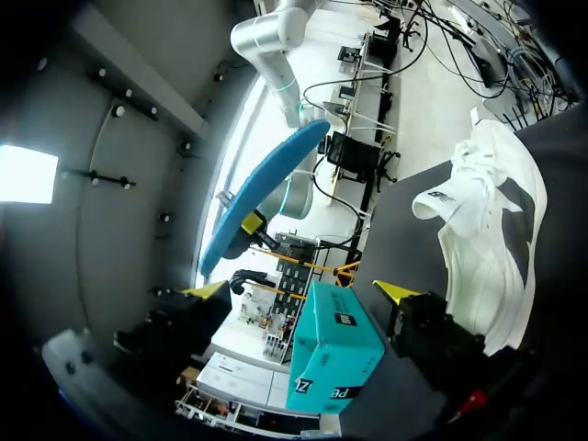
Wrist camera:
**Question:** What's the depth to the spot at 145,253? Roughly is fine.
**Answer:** 241 centimetres

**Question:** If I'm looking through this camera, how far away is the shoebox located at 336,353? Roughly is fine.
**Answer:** 31 centimetres

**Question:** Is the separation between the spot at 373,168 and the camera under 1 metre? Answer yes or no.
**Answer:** No

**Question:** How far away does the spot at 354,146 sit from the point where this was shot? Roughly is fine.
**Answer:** 226 centimetres

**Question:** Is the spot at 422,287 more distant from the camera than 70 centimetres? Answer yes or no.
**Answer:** No

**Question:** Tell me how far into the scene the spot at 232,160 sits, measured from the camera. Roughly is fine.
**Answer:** 305 centimetres

